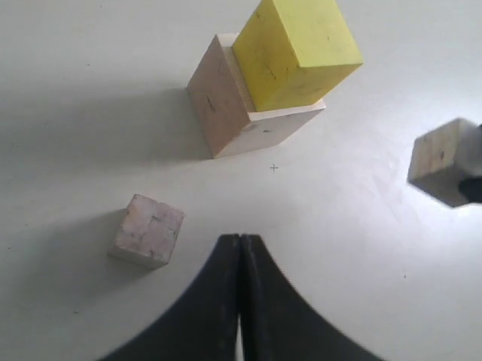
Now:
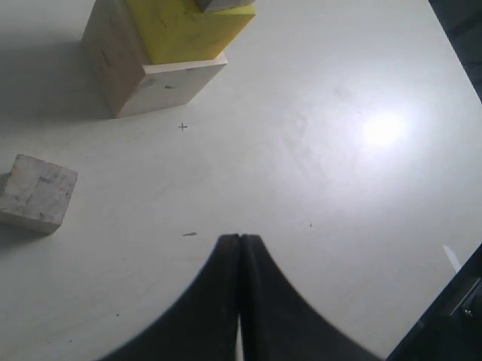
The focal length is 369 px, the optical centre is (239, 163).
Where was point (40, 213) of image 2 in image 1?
[151, 251]
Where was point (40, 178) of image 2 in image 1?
[152, 217]
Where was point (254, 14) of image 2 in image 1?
[361, 63]
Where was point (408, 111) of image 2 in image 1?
out of view
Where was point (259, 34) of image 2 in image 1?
[350, 75]
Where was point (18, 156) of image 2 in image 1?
[135, 195]
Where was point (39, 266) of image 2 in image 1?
[143, 300]
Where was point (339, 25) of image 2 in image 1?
[433, 62]
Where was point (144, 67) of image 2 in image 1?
[250, 114]
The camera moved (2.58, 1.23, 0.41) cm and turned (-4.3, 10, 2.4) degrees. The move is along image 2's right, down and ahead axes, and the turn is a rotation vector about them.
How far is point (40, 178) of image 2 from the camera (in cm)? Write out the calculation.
In image 1: (152, 217)
Lens distortion: small
Without the rotation = (152, 217) rotated by (4.3, -10, -2.4) degrees = (83, 196)
Shift in x = 83 - 40 = 43 px
Pixels from centre = 83 - 239 = -156 px
Depth = (focal length · move right - pixels from centre · move ahead) / shift = (369 · 2.58 - (-156) · 0.41) / 43 = (952.02 - (-63.96)) / 43 = 1015.98 / 43 = 23.6 cm
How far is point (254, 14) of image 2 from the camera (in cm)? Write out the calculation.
In image 1: (361, 63)
Lens distortion: small
Without the rotation = (361, 63) rotated by (4.3, -10, -2.4) degrees = (290, 34)
Shift in x = 290 - 254 = 36 px
Pixels from centre = 290 - 239 = 51 px
Depth = (focal length · move right - pixels from centre · move ahead) / shift = (369 · 2.58 - 51 · 0.41) / 36 = (952.02 - 20.91) / 36 = 931.11 / 36 = 25.9 cm
